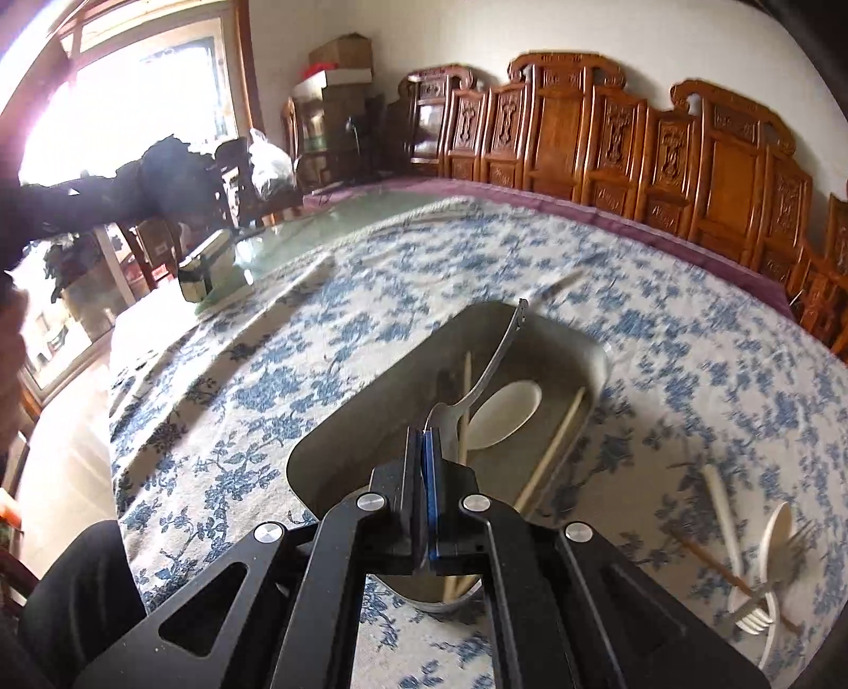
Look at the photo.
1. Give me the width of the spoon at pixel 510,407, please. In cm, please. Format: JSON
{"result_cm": 3.0}
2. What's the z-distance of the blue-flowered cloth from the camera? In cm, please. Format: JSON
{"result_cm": 21.3}
